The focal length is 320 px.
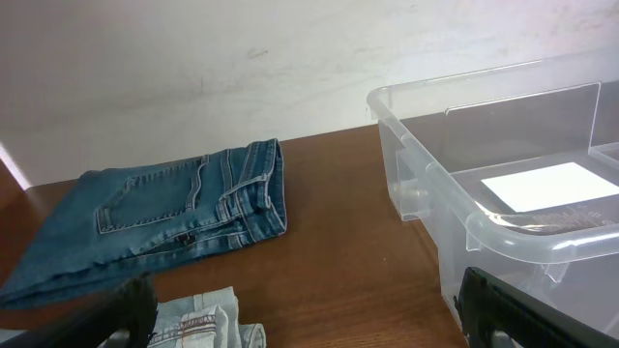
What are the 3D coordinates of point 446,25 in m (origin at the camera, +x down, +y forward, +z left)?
(-0.269, 0.563, -0.244)

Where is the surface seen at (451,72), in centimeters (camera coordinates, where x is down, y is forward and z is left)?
(-19.7, 60.6, -27.2)

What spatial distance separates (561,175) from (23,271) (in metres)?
0.651

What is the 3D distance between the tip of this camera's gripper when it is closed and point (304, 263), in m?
0.251

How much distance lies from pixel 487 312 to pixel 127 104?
2.189 ft

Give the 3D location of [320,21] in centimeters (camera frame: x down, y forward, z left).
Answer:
(-26.7, 54.5, -1.7)

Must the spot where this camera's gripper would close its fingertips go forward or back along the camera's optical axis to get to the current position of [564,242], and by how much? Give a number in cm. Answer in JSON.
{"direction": "forward", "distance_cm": 4.8}

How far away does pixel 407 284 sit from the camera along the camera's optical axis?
0.294 m

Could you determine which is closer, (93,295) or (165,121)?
(93,295)

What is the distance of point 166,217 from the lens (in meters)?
0.384

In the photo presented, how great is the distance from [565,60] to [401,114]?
197mm

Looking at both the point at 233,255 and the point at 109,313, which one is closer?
the point at 109,313

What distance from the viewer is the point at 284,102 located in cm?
61.2

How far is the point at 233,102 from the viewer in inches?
23.77

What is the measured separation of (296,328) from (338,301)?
4.5cm

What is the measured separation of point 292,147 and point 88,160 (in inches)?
16.69

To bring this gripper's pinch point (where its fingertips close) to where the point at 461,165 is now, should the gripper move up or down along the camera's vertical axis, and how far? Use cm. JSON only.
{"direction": "up", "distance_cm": 4.6}

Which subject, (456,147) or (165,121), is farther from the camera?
(165,121)

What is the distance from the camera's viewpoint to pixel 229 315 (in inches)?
10.06

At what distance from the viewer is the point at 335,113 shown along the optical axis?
24.75 inches

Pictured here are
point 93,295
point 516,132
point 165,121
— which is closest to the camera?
point 93,295

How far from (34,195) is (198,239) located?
48.8 centimetres

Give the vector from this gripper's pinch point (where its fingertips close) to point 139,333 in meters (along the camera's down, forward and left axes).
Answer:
(0.010, -0.009, 0.046)

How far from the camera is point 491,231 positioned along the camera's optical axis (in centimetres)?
16.1

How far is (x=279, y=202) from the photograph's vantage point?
37.7 centimetres

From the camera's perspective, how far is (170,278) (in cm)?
34.9

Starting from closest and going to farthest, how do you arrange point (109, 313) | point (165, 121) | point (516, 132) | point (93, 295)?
point (109, 313) < point (93, 295) < point (516, 132) < point (165, 121)
